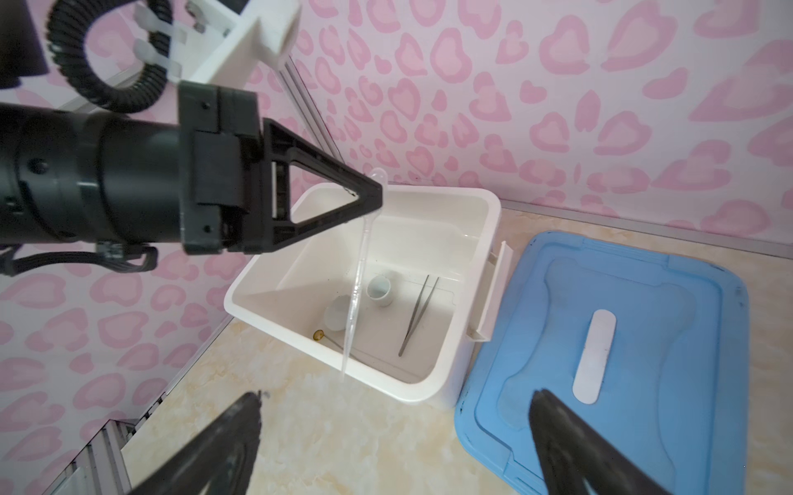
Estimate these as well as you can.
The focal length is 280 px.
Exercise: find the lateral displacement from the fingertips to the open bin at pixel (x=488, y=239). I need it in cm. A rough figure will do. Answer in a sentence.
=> To be in line with the open bin at pixel (x=488, y=239), the fingertips should slide 10 centimetres right.
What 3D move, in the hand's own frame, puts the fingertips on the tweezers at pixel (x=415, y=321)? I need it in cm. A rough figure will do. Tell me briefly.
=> Move 4 centimetres right, 21 centimetres down and 29 centimetres forward.
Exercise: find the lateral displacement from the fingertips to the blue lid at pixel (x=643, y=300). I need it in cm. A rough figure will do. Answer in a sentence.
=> To be in line with the blue lid at pixel (x=643, y=300), the fingertips should slide 32 centimetres right.
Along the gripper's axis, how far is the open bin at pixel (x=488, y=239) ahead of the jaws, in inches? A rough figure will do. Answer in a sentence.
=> In the gripper's forward direction, the gap from the tips to the open bin at pixel (x=488, y=239) measures 8 inches.
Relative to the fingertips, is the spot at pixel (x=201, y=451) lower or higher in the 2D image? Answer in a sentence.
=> The spot at pixel (x=201, y=451) is lower in the 2D image.
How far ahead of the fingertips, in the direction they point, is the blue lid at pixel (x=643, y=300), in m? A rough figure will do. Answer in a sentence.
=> To be level with the blue lid at pixel (x=643, y=300), the gripper must still advance 0.22 metres.
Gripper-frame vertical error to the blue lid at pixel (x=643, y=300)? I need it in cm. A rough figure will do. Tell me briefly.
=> Shift 12 centimetres down.
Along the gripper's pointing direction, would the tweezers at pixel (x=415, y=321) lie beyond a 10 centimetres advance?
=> yes
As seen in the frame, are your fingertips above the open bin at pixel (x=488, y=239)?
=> No.
